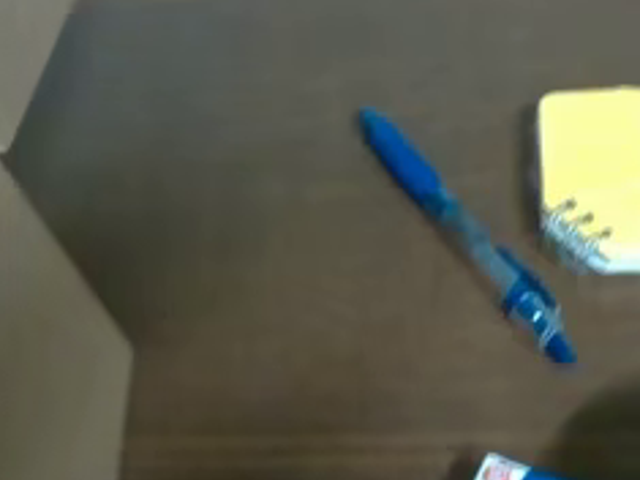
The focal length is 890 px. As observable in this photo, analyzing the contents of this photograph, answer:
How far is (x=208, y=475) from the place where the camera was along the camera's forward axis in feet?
0.960

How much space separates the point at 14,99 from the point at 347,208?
0.130 metres

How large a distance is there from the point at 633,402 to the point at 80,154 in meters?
0.254

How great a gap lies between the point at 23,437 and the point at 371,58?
23.2 centimetres

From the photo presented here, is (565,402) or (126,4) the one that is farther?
(126,4)

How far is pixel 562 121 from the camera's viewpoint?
0.337 metres

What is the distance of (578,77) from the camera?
37.1 cm

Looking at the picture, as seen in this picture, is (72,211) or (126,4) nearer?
(72,211)

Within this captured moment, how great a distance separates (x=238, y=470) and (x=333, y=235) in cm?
9.9

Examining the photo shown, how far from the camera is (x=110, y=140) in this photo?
1.320ft

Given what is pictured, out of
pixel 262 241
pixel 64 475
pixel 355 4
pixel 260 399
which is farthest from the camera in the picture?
pixel 355 4

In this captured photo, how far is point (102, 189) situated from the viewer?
1.260 feet

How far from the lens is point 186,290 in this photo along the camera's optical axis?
342 mm

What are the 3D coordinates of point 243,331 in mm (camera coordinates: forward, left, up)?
(325, 27, -33)

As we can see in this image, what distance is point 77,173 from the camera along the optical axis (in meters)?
0.393

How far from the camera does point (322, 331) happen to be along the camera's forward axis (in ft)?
1.044

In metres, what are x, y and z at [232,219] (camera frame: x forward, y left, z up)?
(0.361, 0.033, 0.007)

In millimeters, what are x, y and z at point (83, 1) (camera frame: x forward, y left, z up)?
(468, 115, 116)

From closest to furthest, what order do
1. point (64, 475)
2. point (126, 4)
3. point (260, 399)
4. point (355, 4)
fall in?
point (64, 475) < point (260, 399) < point (355, 4) < point (126, 4)

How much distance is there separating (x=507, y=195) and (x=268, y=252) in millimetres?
95

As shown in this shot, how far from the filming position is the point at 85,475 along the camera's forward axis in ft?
0.908

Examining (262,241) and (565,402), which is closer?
(565,402)

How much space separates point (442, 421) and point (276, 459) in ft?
0.185
